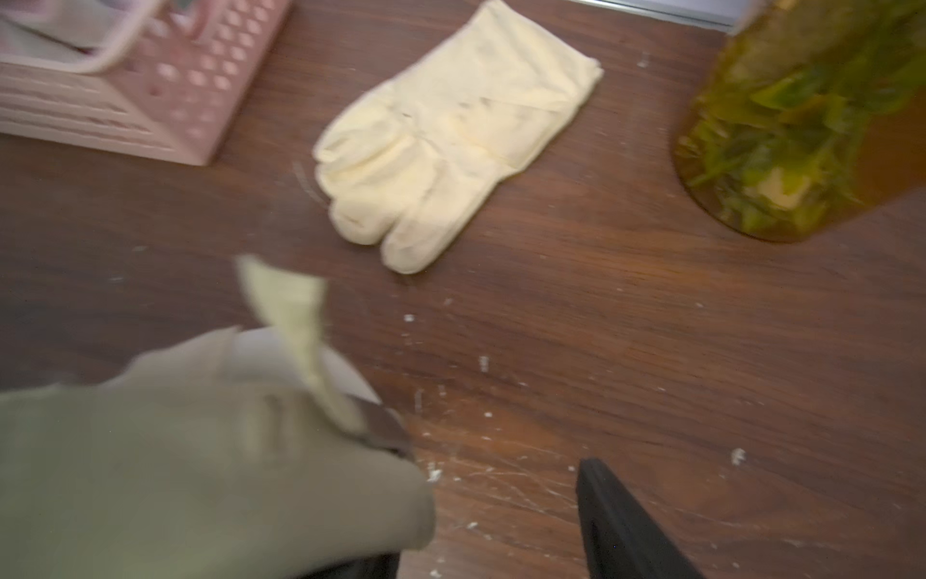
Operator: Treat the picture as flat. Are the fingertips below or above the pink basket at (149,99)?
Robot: below
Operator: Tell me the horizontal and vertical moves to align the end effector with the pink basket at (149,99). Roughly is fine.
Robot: left: 211 millimeters and up: 97 millimeters
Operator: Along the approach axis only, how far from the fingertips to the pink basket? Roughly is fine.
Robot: approximately 169 millimeters
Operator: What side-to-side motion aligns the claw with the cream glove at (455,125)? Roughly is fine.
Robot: left: 22 millimeters
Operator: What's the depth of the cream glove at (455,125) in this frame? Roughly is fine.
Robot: approximately 272 millimeters
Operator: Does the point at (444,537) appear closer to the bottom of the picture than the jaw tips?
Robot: yes
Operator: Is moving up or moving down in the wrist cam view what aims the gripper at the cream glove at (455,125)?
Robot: up
